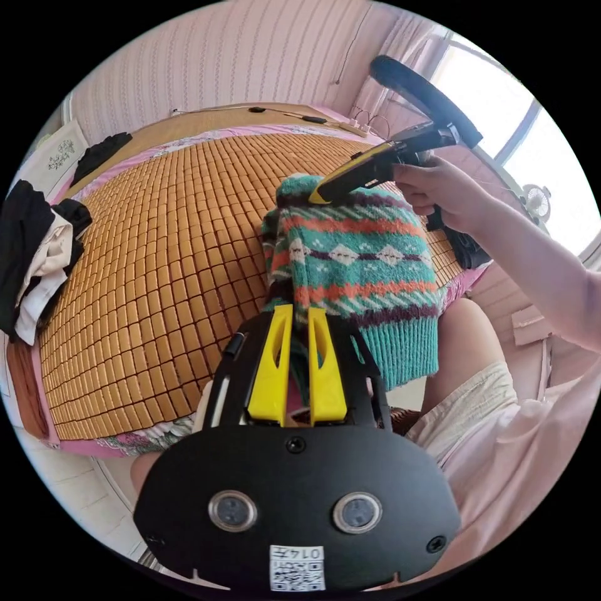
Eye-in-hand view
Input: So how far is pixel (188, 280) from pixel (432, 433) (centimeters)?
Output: 50.1 cm
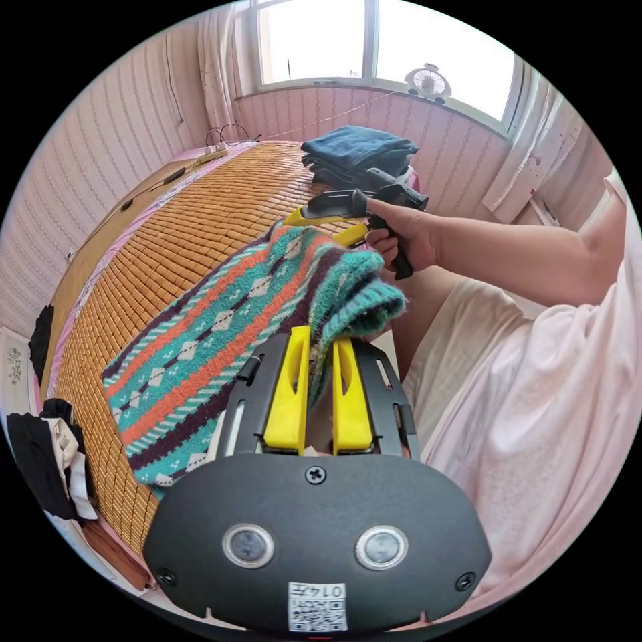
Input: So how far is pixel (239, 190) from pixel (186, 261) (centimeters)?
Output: 36.2 cm
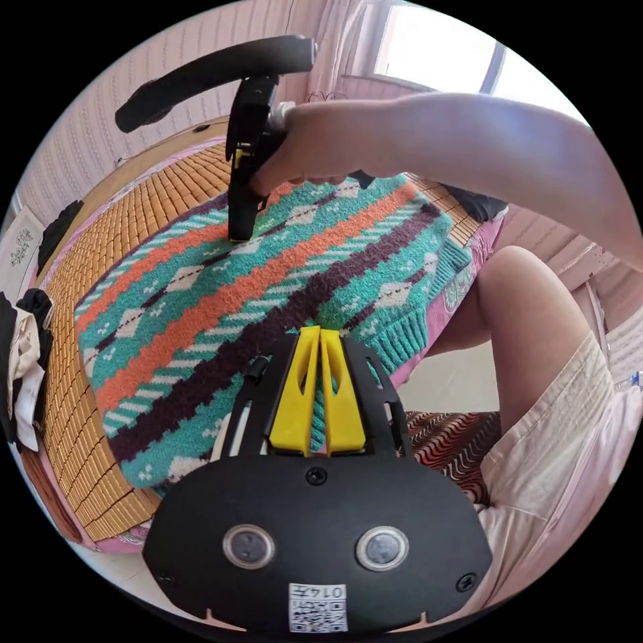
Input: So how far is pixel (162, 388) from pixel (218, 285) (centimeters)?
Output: 12.5 cm
